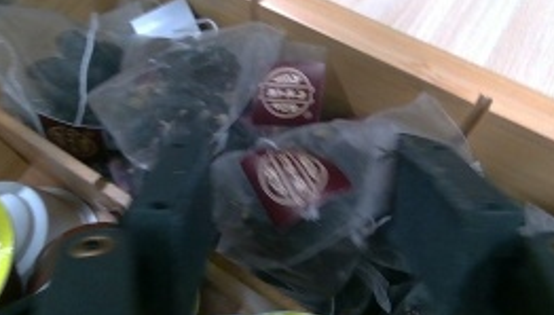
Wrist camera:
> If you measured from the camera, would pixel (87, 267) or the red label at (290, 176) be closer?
Pixel (87, 267) is closer.
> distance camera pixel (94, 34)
About 13.9 cm from the camera.
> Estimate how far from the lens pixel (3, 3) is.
It's 14.1 cm away.
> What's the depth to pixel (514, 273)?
Its depth is about 7.3 cm.
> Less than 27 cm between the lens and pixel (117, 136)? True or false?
True.
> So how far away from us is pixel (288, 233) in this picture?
The camera is 10.9 cm from pixel (288, 233).
